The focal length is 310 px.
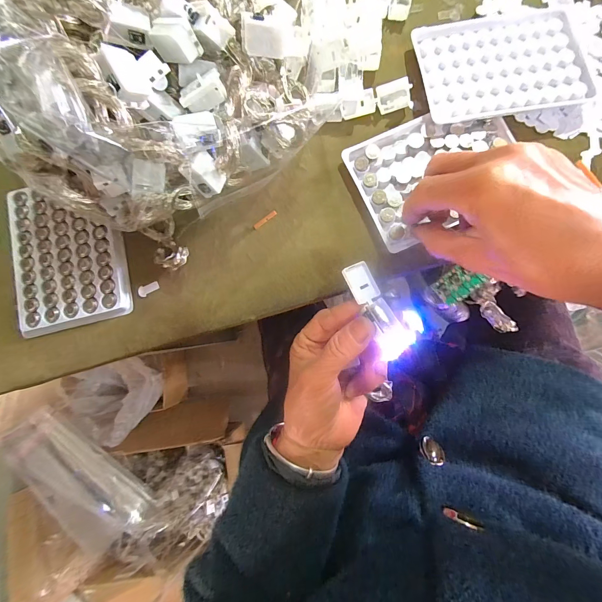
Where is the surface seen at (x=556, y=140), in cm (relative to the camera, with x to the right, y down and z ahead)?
(20.9, -13.1, 24.1)

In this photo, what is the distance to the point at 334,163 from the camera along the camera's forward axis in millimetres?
254

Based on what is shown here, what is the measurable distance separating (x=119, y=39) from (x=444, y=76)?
0.770 feet

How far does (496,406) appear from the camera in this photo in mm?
345

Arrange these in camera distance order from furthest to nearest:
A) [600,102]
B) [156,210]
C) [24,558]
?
[24,558], [600,102], [156,210]

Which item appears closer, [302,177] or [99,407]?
[302,177]

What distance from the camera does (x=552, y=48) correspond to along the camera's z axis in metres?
0.238

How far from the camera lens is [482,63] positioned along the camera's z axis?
24.2 cm

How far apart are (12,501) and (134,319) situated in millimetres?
786

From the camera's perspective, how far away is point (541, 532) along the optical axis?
0.810 ft

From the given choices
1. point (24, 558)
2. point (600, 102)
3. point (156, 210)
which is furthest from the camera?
point (24, 558)

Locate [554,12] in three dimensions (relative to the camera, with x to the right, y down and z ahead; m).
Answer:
(0.213, -0.243, 0.243)

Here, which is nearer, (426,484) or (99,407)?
(426,484)

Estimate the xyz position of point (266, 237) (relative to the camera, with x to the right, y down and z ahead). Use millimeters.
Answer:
(-28, -52, 256)

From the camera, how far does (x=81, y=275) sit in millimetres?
268

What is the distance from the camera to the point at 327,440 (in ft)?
0.783

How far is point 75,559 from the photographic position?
806 mm

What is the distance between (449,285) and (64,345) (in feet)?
0.984

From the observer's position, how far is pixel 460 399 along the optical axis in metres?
0.354

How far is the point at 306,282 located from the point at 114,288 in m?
0.157

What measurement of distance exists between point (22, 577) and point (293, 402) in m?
0.933

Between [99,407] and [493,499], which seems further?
[99,407]

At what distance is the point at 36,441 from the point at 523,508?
0.998 m
